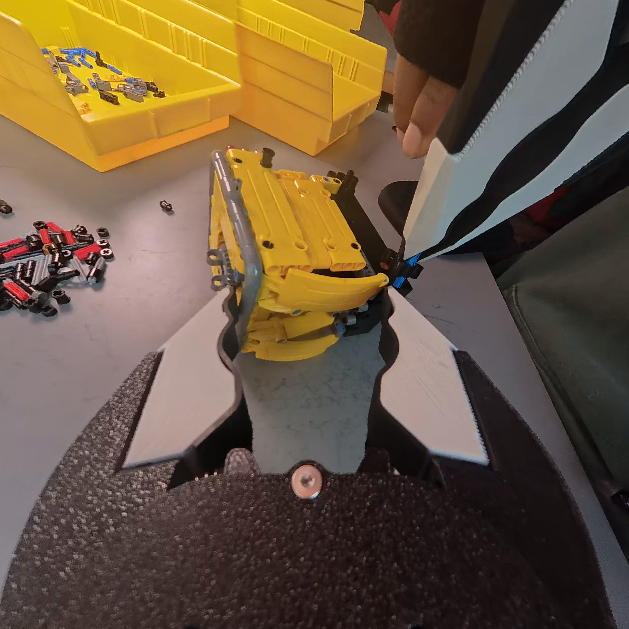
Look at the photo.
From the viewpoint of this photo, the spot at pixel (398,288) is 6 inches away.
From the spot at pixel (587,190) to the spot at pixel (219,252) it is 83 inches.
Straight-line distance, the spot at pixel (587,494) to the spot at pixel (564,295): 6 inches.
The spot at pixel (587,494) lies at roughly 7 inches from the camera.
